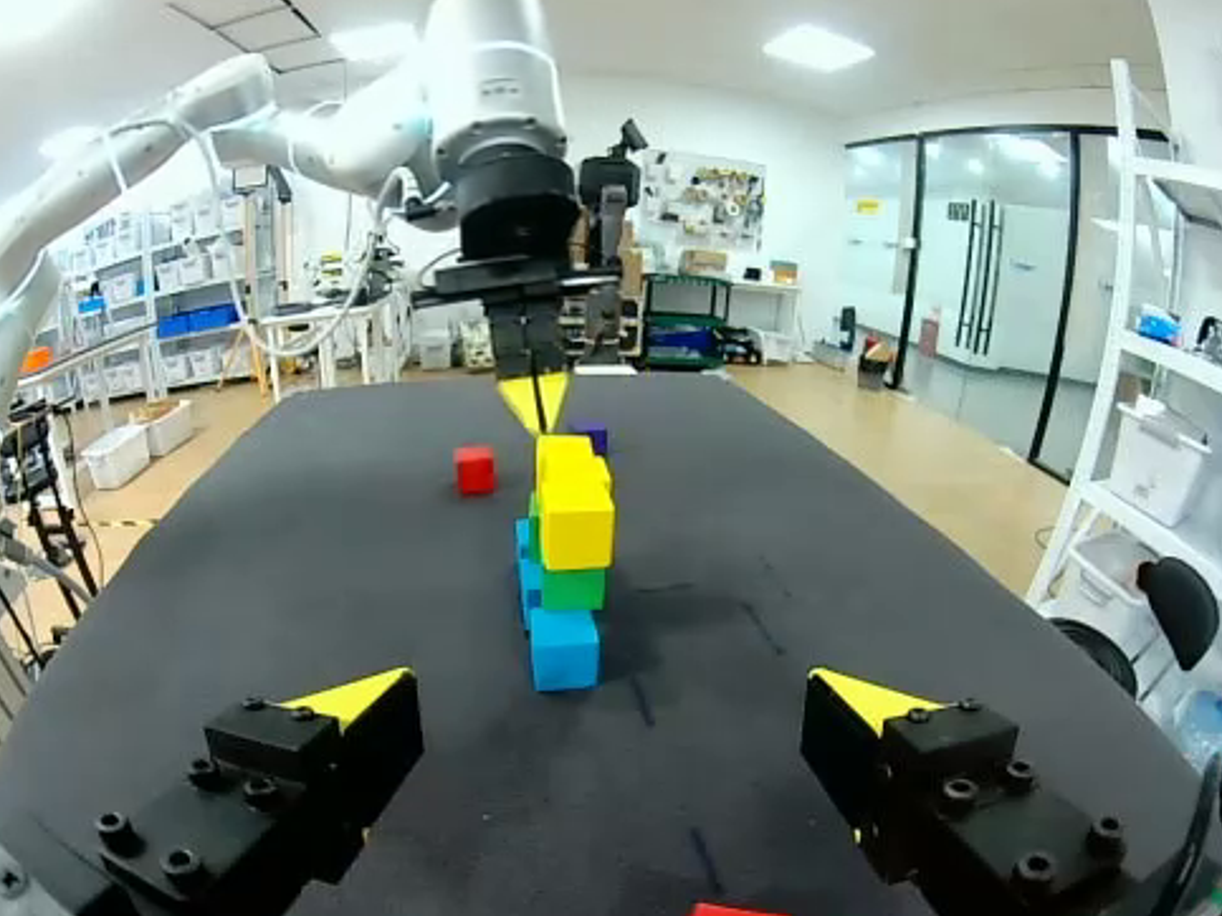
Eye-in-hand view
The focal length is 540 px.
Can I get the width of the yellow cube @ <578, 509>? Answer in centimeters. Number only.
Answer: 3.0
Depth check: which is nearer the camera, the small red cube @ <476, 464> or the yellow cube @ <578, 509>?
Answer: yellow cube
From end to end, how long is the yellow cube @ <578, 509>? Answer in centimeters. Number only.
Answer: 4.3
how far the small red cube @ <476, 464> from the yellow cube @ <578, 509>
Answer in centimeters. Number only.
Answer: 22.2
